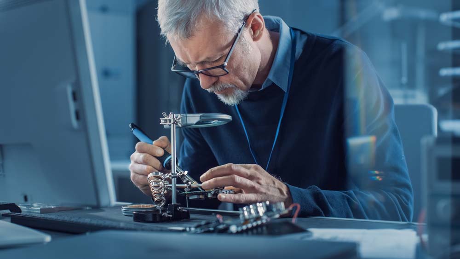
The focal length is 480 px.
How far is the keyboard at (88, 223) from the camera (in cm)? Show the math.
Edges: (10, 219), (173, 231)
Real size ≈ 29.0 cm
Apparent size = √((173 − 10)² + (231 − 219)²) = 163 px
Depth = focal length × real size ÷ apparent size = 480 × 29.0 ÷ 163 = 85.4 cm
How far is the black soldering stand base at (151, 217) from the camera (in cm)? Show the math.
Edges: (132, 218), (168, 215)
Real size ≈ 6.7 cm
Apparent size = √((168 − 132)² + (218 − 215)²) = 36 px
Depth = focal length × real size ÷ apparent size = 480 × 6.7 ÷ 36 = 89.3 cm
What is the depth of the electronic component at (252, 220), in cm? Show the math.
Edges: (183, 229), (305, 230)
Real size ≈ 18.6 cm
Apparent size = √((305 − 183)² + (230 − 229)²) = 122 px
Depth = focal length × real size ÷ apparent size = 480 × 18.6 ÷ 122 = 73.2 cm
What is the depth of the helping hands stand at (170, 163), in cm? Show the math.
Edges: (183, 113), (183, 219)
Real size ≈ 22.0 cm
Apparent size = 219 − 113 = 106 px
Depth = focal length × real size ÷ apparent size = 480 × 22.0 ÷ 106 = 99.6 cm
